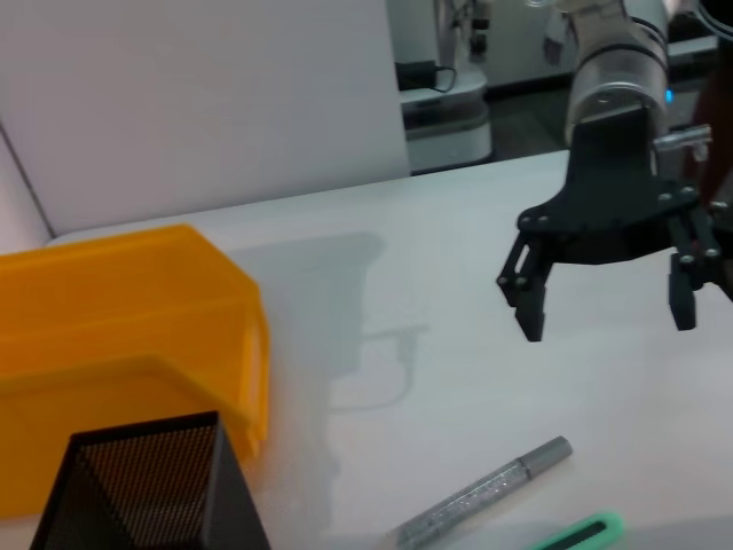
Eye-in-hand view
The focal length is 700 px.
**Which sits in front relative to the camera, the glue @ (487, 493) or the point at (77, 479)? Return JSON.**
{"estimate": "point at (77, 479)"}

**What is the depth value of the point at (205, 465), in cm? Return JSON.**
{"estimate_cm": 34.0}

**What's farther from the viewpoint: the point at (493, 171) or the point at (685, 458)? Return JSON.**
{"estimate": "point at (493, 171)"}

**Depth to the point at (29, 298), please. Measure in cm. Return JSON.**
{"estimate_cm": 46.7}

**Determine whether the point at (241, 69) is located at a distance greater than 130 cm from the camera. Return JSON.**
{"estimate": false}

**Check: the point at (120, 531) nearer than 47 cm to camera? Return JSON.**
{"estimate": true}

